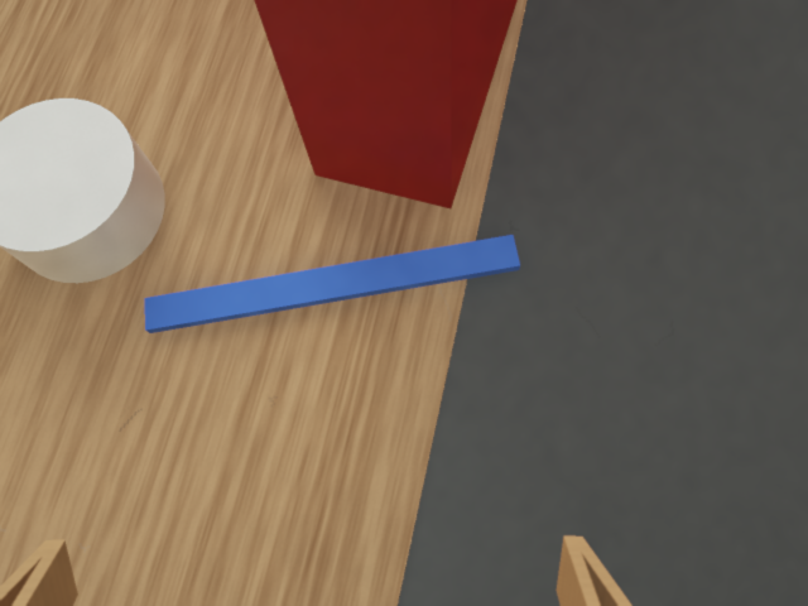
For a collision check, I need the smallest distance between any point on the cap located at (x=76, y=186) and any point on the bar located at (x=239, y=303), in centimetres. Roughly 1.5 centimeters.
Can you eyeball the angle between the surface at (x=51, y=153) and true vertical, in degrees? Roughly 90 deg.
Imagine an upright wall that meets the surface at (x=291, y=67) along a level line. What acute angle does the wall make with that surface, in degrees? Roughly 0 deg.
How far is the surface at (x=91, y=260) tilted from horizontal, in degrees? Roughly 90 deg.
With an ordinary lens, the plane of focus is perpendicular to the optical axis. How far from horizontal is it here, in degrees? Roughly 20 deg.
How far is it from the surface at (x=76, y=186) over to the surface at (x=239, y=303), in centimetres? Roughly 5.7 centimeters.
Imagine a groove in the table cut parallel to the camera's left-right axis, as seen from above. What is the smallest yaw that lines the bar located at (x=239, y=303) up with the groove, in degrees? Roughly 9 deg.
